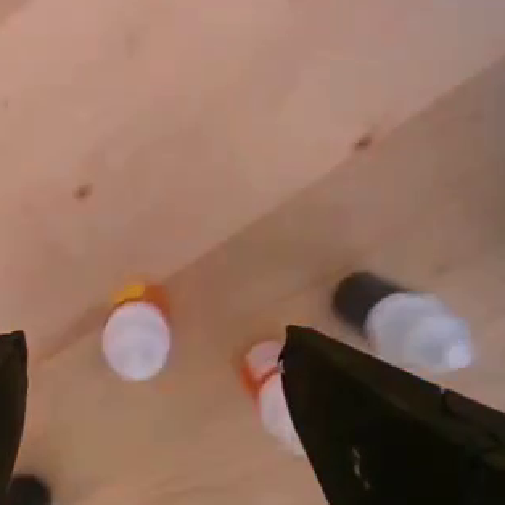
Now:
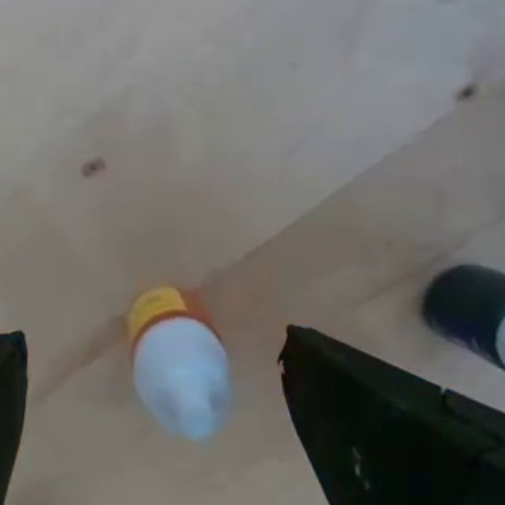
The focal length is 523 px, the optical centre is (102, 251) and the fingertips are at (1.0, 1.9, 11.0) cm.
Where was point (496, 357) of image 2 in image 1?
[369, 338]
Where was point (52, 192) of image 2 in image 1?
[51, 210]
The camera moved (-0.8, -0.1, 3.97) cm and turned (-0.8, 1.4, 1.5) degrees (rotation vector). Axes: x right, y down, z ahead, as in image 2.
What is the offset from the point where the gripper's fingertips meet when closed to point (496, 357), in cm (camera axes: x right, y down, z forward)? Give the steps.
Same point in image 1: (369, 338)
Lens distortion: small
Corrected for the turn = (369, 338) rotated by (0.8, -1.4, -1.5) degrees = (355, 323)
Parallax in x = 355 − 496 = -141 px
Pixels from centre = 355 − 102 = 253 px
Depth = (focal length × move right − pixels from centre × move ahead) ÷ parallax = (523 × (-0.8) − 253 × 3.97) ÷ (-141) = (-418.4 − 1004.41) ÷ (-141) = -1422.81 ÷ (-141) = 10.1 cm
Right of the camera = (x − centre x) × depth ÷ focal length = (496 − 102) × 10.1 ÷ 523 = 7.6 cm
Down from the camera = (y − centre y) × depth ÷ focal length = (357 − 251) × 10.1 ÷ 523 = 2.0 cm
Offset = (right, down, depth) − fingertips = (7.6, 2.0, 10.1) − (1.0, 1.9, 11.0) = (6.6, 0.1, -0.9) cm
Between the fingers? no
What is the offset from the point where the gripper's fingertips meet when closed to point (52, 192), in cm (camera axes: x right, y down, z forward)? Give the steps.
Same point in image 1: (51, 210)
Lens distortion: small
Corrected for the turn = (51, 210) rotated by (0.8, -1.4, -1.5) degrees = (37, 204)
Parallax in x = 37 − 52 = -15 px
Pixels from centre = 37 − 102 = -65 px
Depth = (focal length × move right − pixels from centre × move ahead) ÷ parallax = (523 × (-0.8) − (-65) × 3.97) ÷ (-15) = (-418.4 − (-258.05)) ÷ (-15) = -160.35 ÷ (-15) = 10.7 cm
Right of the camera = (x − centre x) × depth ÷ focal length = (52 − 102) × 10.7 ÷ 523 = -1.0 cm
Down from the camera = (y − centre y) × depth ÷ focal length = (192 − 251) × 10.7 ÷ 523 = -1.2 cm
Offset = (right, down, depth) − fingertips = (-1.0, -1.2, 10.7) − (1.0, 1.9, 11.0) = (-2.0, -3.1, -0.3) cm
Between the fingers? no
